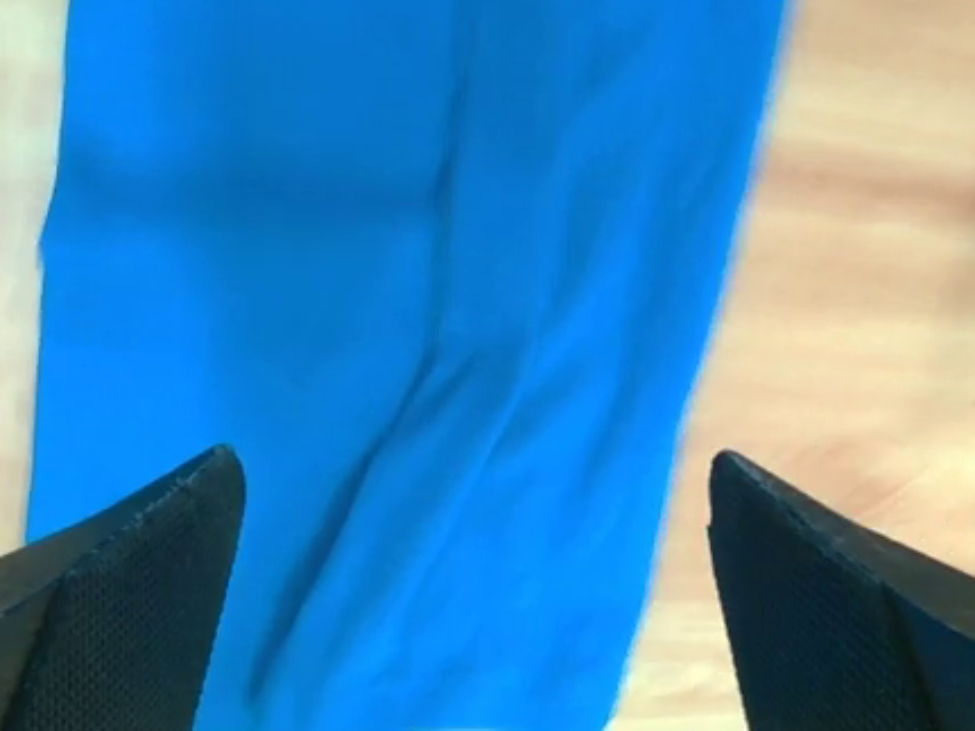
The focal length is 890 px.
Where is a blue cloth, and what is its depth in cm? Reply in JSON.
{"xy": [421, 64], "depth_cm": 23.1}
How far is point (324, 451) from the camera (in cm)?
26.7
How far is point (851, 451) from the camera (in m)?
0.316
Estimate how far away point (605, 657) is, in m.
0.314
